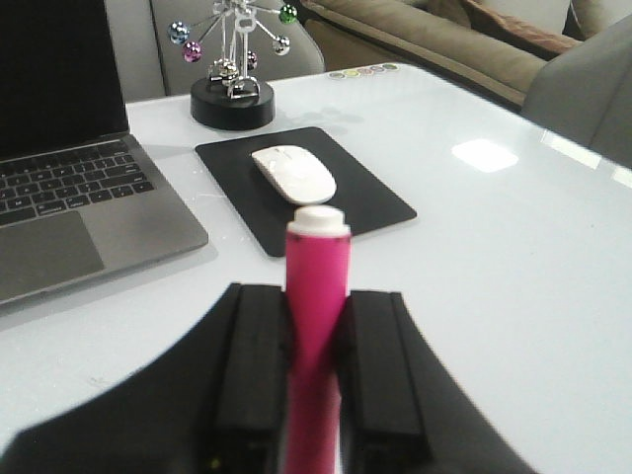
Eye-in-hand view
distance camera the spot at pixel (218, 375)
In cm, please. -> Roughly 8.3 centimeters.
Please compute the straight-line distance between the spot at pixel (411, 374) and the spot at pixel (304, 300). In cm, please. -> I get 3.1 centimeters.
From the camera, how far is the spot at pixel (304, 300), in cm? -> It's roughly 10.7 centimeters from the lens.
What's the spatial distance between the spot at pixel (473, 140) and the spot at pixel (500, 310), in cm? -> My estimate is 30.6 centimeters.
what depth is the spot at pixel (473, 140) at
In cm, please. -> That's 63.3 centimeters.
From the camera's point of view, how much farther is the spot at pixel (617, 36) than the spot at pixel (398, 379), in cm? -> My estimate is 73.1 centimeters.
what is distance of the spot at pixel (411, 374) to the camera
In cm, please. -> 8.5 centimeters.
